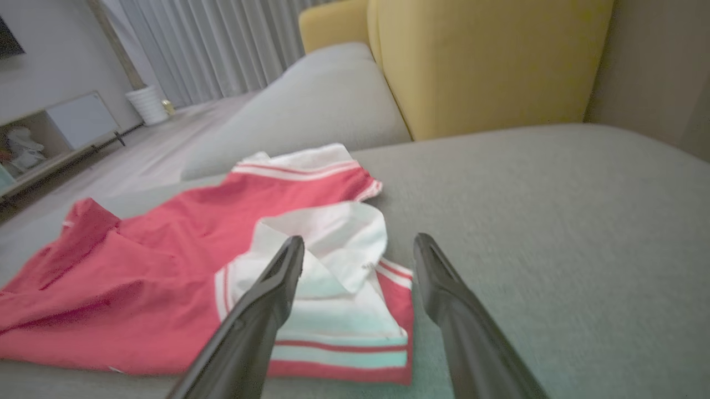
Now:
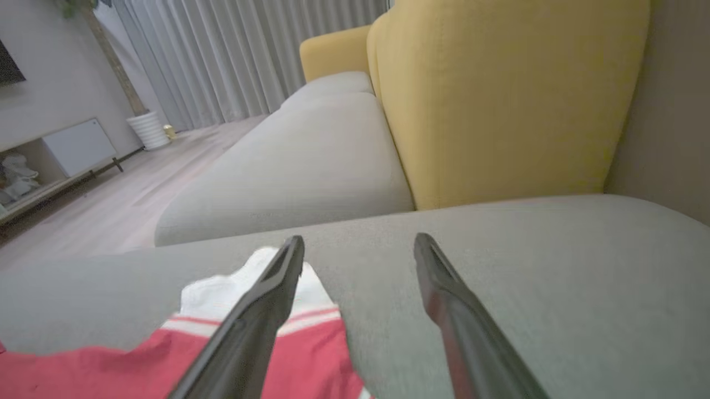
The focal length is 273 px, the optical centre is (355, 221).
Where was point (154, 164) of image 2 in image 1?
[156, 138]
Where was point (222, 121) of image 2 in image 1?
[220, 96]
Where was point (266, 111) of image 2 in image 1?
[265, 85]
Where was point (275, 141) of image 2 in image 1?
[284, 99]
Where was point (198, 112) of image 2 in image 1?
[196, 87]
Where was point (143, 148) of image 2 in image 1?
[143, 124]
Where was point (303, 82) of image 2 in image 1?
[302, 55]
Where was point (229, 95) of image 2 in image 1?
[227, 70]
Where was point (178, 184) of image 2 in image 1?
[183, 155]
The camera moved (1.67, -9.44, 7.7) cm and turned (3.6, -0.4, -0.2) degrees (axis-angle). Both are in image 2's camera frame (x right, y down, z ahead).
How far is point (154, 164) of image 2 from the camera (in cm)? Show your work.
Same point in image 1: (156, 138)
Lens distortion: small
Without the rotation = (156, 138) rotated by (-3.6, 0.4, 0.2) degrees = (162, 156)
Shift in x = 162 - 154 = 8 px, too small to triangulate
Depth by eye ≈ 244.7 cm
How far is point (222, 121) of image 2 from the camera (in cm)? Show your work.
Same point in image 1: (220, 96)
Lens distortion: small
Without the rotation = (220, 96) rotated by (-3.6, 0.4, 0.2) degrees = (226, 116)
Shift in y = 116 - 121 = -5 px, too small to triangulate
Depth by eye ≈ 361.6 cm
